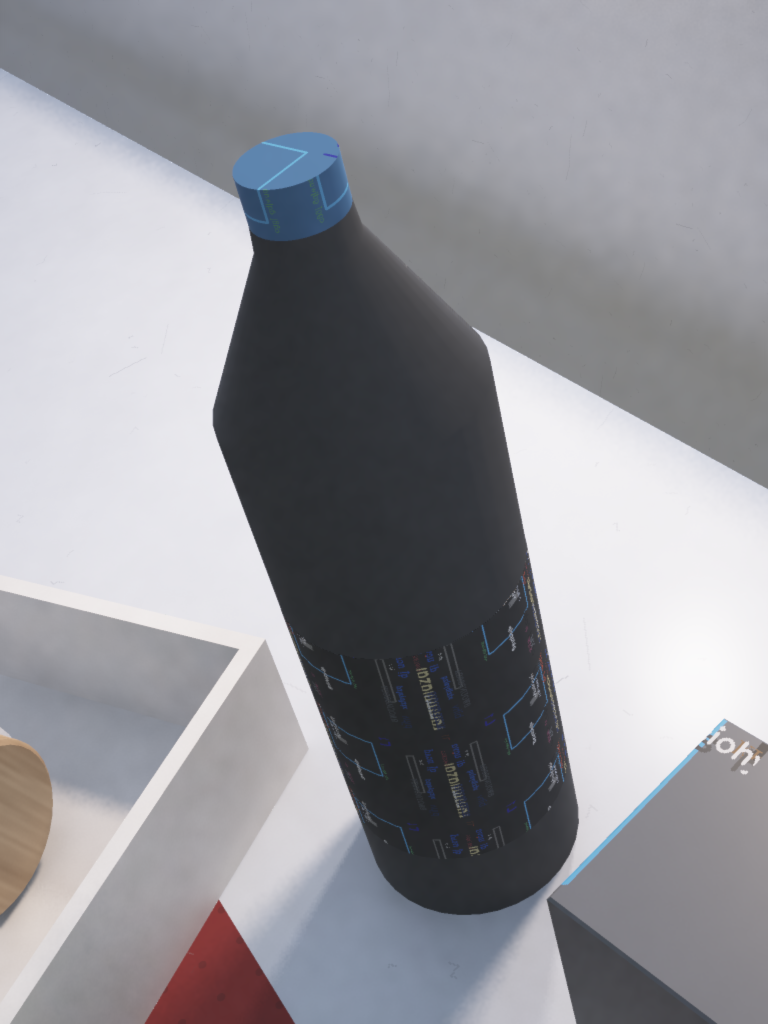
- point 299,688–the bottle at 394,541 distance (mm): 258
- point 430,709 depth from viewpoint (mm): 469
- depth margin point 572,224 over the bottle at 394,541 (mm): 431
- depth of point 299,688 (mm): 660
- Euclidean point 50,955–point 572,224 (mm): 537
